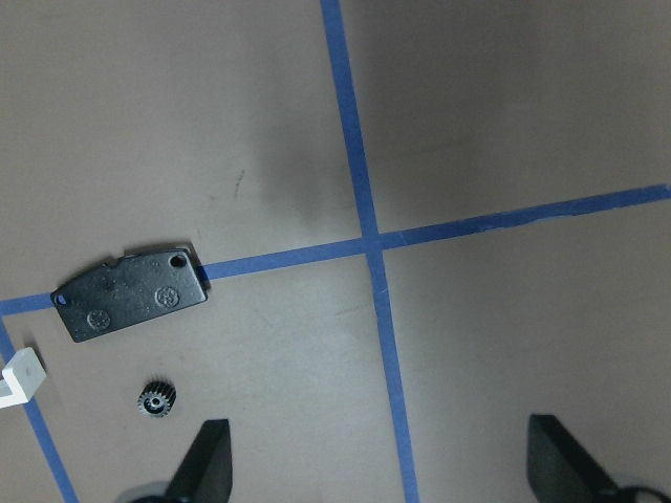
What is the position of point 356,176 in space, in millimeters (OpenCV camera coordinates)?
(11, -45, 281)

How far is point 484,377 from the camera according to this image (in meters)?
0.322

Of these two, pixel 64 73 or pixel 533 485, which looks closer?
pixel 533 485

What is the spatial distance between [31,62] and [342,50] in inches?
6.56

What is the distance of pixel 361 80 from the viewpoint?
0.872ft

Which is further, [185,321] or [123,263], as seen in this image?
[185,321]

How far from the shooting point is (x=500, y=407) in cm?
33.0

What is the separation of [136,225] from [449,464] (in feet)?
0.865

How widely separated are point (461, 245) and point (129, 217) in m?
0.199

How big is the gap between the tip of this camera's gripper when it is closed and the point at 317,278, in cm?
14.8

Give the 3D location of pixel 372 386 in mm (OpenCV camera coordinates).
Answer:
(23, 88, 323)

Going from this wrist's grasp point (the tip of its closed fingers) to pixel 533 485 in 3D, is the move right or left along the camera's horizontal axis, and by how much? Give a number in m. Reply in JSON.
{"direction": "right", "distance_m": 0.045}

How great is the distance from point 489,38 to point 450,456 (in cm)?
27.0

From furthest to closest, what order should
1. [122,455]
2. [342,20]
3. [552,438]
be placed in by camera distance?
[122,455] → [342,20] → [552,438]

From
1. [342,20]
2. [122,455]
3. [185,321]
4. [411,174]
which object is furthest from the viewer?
[122,455]

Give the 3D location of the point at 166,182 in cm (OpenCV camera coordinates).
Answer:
(-9.9, -4.1, 28.1)

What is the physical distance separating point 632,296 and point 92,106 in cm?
34.1

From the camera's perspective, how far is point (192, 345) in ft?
1.023

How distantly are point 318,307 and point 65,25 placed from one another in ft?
0.684

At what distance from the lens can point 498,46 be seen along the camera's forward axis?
26.1 cm

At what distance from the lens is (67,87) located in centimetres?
26.4

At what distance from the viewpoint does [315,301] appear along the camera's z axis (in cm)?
30.4

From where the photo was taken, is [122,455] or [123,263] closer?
[123,263]

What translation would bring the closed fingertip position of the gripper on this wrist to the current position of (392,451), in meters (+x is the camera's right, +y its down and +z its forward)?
(0.025, 0.080, 0.179)

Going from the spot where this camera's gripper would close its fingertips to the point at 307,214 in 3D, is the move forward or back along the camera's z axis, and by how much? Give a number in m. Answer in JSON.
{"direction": "forward", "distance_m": 0.127}

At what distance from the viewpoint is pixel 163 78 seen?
264 mm

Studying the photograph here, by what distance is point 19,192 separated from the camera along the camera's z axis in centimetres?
28.1
